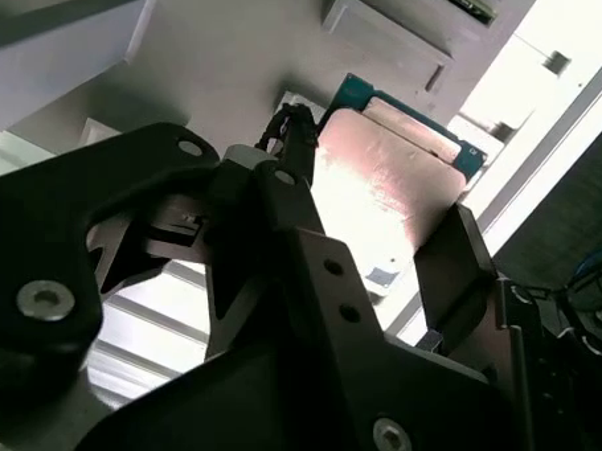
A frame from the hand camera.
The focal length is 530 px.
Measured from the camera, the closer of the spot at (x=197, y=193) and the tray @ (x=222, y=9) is the spot at (x=197, y=193).
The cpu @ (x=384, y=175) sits 14.3 centimetres from the camera.
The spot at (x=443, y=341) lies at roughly 12.9 centimetres from the camera.
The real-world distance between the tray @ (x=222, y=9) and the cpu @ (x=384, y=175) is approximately 12.8 centimetres.
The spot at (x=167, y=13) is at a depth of 22.9 centimetres.
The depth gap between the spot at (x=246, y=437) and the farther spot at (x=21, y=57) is 7.7 centimetres.
